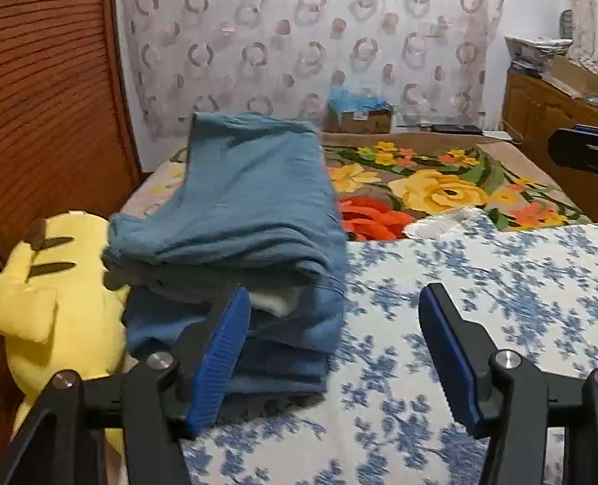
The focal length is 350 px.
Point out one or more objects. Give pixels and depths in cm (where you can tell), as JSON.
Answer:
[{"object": "yellow plush toy", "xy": [53, 306], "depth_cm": 41.4}, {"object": "cardboard box", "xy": [360, 117], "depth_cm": 176.7}, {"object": "brown slatted wardrobe", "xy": [12, 48]}, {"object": "blue-flowered sheet", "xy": [540, 311], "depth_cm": 32.4}, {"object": "cluttered wooden dresser", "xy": [569, 111], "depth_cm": 130.9}]

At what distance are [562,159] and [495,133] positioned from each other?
7.454 ft

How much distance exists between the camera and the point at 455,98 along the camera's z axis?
1.878 meters

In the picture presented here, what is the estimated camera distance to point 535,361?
0.911 feet

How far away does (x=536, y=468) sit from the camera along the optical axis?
0.147 feet

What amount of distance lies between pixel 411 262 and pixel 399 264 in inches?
0.61

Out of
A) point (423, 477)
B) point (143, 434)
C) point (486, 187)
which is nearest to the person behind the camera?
point (143, 434)

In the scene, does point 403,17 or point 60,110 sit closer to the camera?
point 60,110

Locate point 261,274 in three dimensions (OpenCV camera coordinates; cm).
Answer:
(-2.4, 2.1, 23.0)

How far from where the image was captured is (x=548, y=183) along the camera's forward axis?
1.074 metres

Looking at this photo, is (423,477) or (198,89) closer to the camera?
(423,477)

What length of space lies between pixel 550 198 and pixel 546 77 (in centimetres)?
106.0

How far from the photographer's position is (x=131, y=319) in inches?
9.32

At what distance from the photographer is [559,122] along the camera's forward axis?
1.409 meters

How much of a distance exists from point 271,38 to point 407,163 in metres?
1.131

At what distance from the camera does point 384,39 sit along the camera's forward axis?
67.87 inches

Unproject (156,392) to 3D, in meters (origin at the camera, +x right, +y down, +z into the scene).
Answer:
(-0.033, 0.035, 0.072)

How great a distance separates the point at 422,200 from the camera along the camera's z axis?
1027 mm
